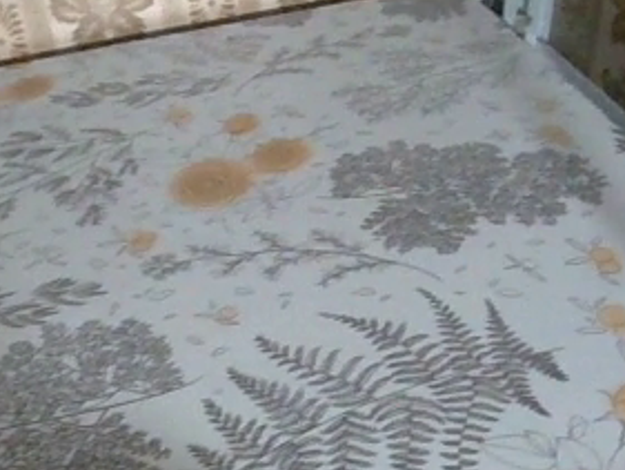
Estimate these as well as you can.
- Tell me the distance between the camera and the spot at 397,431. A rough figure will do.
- The image puts the spot at 397,431 at a depth of 13 inches.
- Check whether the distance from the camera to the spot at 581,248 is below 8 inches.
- no
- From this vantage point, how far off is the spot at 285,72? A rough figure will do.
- The spot at 285,72 appears at a camera distance of 21 inches.
